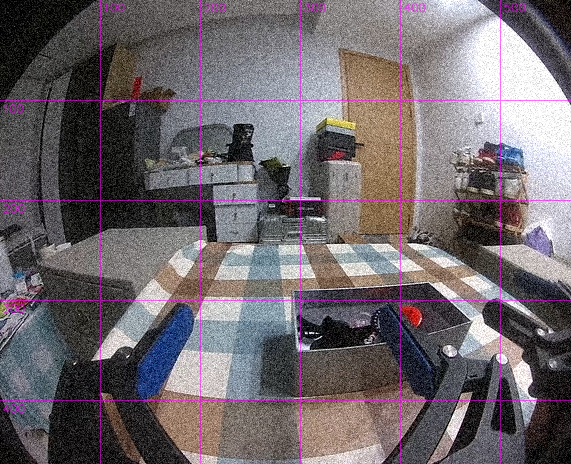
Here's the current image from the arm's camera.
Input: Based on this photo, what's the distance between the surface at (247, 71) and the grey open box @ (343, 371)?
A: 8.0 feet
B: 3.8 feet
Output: A: 8.0 feet
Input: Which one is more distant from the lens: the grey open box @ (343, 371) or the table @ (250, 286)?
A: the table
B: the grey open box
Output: A: the table
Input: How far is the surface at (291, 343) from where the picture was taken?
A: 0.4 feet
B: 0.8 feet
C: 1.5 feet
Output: B: 0.8 feet
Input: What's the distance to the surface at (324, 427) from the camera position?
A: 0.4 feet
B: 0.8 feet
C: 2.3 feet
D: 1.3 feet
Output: A: 0.4 feet
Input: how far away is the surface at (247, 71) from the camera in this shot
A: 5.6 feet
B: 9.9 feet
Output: A: 5.6 feet
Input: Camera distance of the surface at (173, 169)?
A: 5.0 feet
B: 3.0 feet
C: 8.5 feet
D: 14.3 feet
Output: A: 5.0 feet
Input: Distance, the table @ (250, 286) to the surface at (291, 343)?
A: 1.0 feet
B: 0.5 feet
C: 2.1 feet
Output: B: 0.5 feet
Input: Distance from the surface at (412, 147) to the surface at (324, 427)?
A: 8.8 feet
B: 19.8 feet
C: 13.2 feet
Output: A: 8.8 feet
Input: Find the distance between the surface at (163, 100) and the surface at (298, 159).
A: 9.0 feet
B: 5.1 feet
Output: B: 5.1 feet
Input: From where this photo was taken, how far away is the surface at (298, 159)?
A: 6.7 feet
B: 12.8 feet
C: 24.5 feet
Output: A: 6.7 feet
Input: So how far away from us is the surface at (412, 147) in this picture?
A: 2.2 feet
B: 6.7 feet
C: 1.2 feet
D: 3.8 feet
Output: B: 6.7 feet
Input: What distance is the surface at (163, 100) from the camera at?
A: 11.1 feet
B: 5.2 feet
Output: B: 5.2 feet
